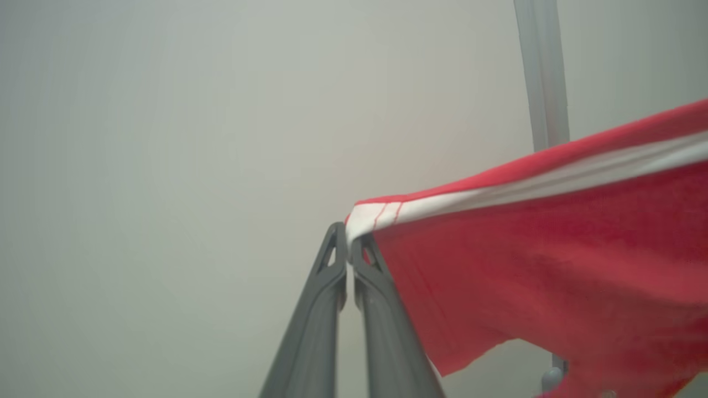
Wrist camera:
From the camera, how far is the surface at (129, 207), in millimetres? 241 millimeters
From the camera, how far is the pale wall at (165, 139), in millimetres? 240 millimeters
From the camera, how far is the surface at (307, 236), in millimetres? 283 millimeters
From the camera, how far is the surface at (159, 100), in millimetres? 234 millimeters
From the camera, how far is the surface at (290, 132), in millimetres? 264 millimeters
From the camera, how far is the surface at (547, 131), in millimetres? 332 millimeters
